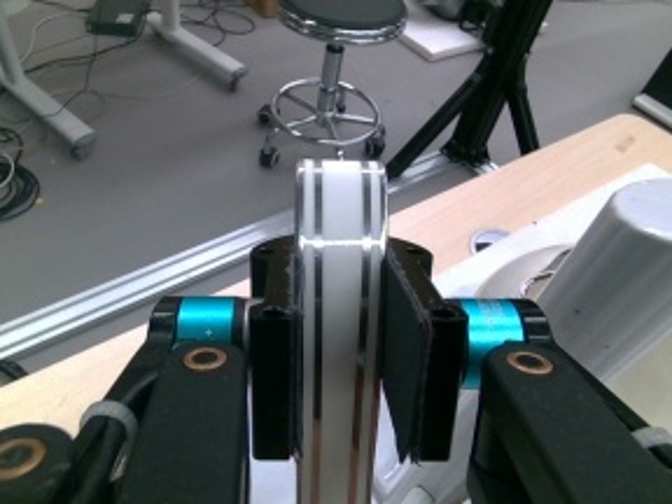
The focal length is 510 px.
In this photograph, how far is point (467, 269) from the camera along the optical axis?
0.425m

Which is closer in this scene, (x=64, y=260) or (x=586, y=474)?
(x=586, y=474)

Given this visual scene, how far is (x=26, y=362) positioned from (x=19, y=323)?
101 mm

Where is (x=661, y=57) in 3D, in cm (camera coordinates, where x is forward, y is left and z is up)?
(237.8, -142.7, 86.0)

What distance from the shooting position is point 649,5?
2.792 meters

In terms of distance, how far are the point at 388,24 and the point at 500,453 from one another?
1.231 metres

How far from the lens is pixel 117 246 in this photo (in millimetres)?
1189

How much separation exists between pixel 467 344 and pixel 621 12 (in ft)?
10.466

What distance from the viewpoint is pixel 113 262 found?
1156mm

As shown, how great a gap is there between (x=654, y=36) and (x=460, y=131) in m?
1.655

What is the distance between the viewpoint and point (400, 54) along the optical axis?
205.1cm

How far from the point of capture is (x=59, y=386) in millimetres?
319

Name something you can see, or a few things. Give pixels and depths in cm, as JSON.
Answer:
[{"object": "post", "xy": [656, 267], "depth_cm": 8.0}]

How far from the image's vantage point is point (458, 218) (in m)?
0.495

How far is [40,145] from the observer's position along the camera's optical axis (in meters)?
1.374

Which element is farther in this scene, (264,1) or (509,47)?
(264,1)

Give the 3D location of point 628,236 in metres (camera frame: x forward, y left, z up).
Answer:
(0.081, -0.044, 0.002)

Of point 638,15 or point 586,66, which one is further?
point 638,15
